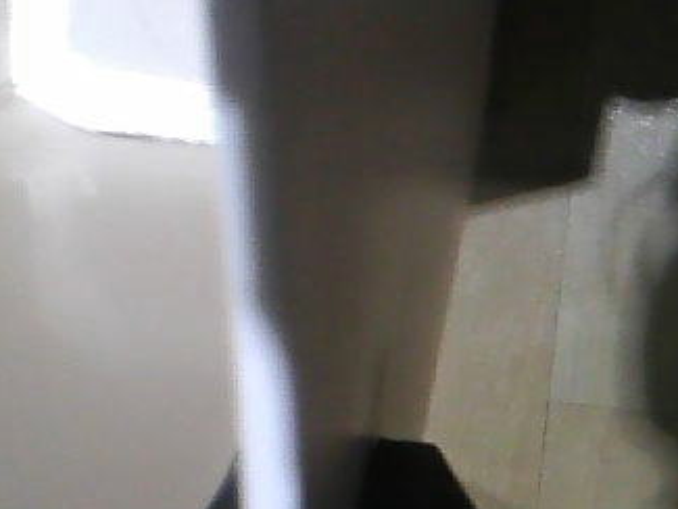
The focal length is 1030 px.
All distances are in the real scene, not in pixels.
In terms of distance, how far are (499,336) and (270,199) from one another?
22.14 inches

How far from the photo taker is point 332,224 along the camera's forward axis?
102 millimetres

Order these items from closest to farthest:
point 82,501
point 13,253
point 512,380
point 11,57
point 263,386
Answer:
point 263,386
point 82,501
point 13,253
point 11,57
point 512,380

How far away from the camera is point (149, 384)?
0.333 metres

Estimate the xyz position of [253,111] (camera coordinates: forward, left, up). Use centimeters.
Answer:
(7.2, 0.6, 1.0)

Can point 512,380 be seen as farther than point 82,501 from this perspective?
Yes

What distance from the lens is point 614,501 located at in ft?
2.136

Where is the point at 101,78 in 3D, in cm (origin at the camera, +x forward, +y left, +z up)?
(54.4, 12.5, 9.3)

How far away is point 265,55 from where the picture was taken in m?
0.072

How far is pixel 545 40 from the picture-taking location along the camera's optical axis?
560mm

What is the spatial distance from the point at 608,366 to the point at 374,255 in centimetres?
51.3

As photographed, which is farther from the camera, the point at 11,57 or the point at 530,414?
the point at 530,414

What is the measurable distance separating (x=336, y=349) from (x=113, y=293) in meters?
0.300

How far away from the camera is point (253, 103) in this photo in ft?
0.234

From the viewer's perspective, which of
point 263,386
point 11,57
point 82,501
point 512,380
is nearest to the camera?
point 263,386

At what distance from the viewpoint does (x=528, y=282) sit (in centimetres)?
61.2

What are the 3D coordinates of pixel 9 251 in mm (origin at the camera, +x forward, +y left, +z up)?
(408, 131, 1)

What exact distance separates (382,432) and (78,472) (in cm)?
16.6

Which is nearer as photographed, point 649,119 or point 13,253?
point 13,253

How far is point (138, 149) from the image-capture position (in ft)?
1.738

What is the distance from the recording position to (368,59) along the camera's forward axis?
0.125m

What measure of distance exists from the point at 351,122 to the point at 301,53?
1.20 inches
